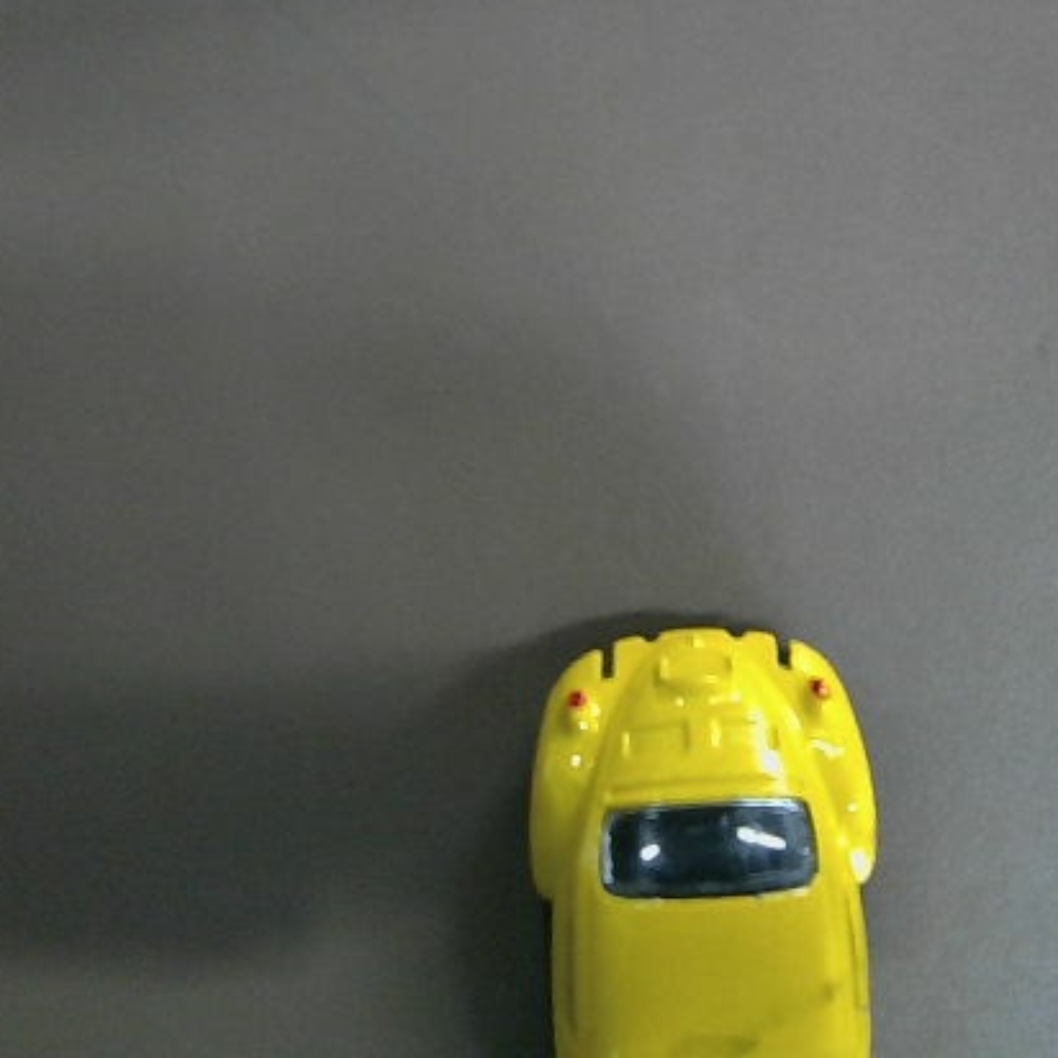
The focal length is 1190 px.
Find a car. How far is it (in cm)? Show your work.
Pixel: (699, 769)
Edge pixels: (530, 842), (874, 842)
Size in the image = 874 - 530 = 344 px
Actual size ≈ 4.6 cm
Depth = focal length · actual size / size in the image = 1190 · 4.6 / 344 = 15.9 cm
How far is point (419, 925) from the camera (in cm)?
18.0
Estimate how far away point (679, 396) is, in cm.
17.4
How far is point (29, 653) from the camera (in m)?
0.174
